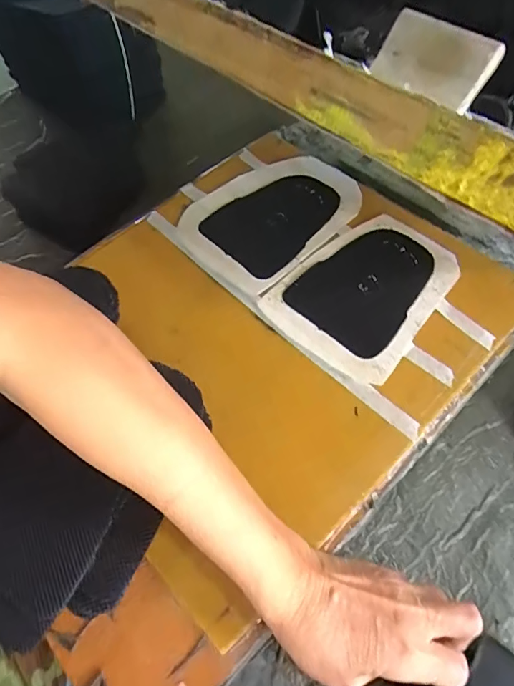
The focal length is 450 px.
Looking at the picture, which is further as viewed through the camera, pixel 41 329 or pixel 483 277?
pixel 483 277

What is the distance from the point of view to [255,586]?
25.0 centimetres

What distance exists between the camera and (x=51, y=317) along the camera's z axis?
0.722 ft

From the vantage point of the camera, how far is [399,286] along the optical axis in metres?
0.421

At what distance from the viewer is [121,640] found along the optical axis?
295 mm

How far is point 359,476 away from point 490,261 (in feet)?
0.832

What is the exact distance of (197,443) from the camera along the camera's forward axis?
0.812ft

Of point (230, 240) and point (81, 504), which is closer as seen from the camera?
point (81, 504)

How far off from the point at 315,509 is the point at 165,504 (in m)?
0.132

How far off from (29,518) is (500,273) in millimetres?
440

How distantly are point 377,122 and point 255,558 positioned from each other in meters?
0.234

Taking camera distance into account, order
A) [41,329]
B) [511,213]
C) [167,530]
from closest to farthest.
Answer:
[511,213]
[41,329]
[167,530]

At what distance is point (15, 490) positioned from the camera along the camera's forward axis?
294mm

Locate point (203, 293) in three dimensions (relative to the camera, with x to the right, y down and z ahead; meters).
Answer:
(-0.051, -0.047, 0.433)

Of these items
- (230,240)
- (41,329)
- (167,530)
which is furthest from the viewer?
(230,240)

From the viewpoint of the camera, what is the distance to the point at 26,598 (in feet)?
0.865

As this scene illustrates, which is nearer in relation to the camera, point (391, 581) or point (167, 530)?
point (391, 581)

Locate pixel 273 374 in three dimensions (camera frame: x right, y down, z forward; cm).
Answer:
(1.5, 2.8, 39.2)

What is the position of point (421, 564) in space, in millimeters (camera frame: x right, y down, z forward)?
(126, 170, 345)

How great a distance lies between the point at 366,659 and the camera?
0.251 m

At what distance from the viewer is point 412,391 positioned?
37.1cm

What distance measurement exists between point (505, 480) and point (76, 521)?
33.5cm

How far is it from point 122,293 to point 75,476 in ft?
0.660
